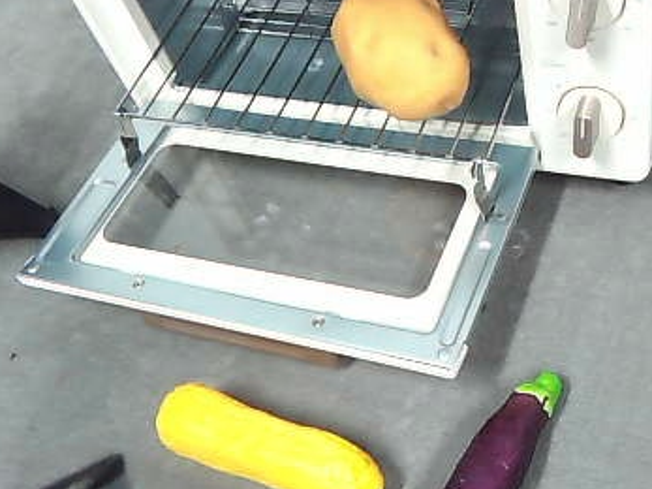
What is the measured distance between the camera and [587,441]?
1.374 feet

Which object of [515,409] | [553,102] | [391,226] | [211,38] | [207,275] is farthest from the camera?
[211,38]

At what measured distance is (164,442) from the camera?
1.605ft

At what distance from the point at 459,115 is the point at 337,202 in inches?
4.18

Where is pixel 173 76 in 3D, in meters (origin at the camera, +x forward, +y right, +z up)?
(0.603, -0.101, 0.113)

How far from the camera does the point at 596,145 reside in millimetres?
472

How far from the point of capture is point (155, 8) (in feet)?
1.91

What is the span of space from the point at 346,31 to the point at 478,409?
218 millimetres

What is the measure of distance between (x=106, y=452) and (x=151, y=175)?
219mm

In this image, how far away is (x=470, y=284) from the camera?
1.483 ft

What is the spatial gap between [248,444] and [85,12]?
301 mm

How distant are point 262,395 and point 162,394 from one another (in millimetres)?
62

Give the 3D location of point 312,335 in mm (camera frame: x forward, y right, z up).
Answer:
(459, -7, -49)

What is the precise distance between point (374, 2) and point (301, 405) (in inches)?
8.84

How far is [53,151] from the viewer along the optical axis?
683mm

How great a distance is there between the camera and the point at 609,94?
17.35 inches

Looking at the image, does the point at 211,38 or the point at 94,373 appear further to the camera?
the point at 211,38

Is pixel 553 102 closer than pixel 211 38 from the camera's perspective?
Yes

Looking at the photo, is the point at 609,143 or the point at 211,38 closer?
the point at 609,143

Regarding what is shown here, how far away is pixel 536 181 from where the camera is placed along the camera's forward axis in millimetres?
541

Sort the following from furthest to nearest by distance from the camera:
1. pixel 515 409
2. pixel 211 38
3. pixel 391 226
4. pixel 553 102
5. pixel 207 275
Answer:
pixel 211 38, pixel 391 226, pixel 207 275, pixel 553 102, pixel 515 409

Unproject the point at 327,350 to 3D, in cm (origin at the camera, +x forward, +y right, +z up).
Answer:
(45.7, 0.1, -5.7)

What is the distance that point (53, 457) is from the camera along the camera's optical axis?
503 millimetres
